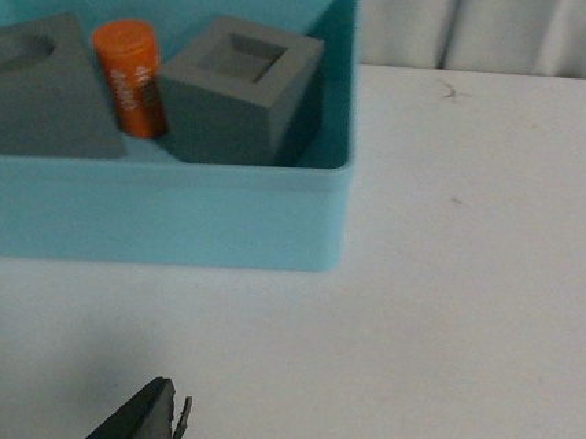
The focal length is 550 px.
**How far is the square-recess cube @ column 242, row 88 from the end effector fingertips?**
roughly 303mm

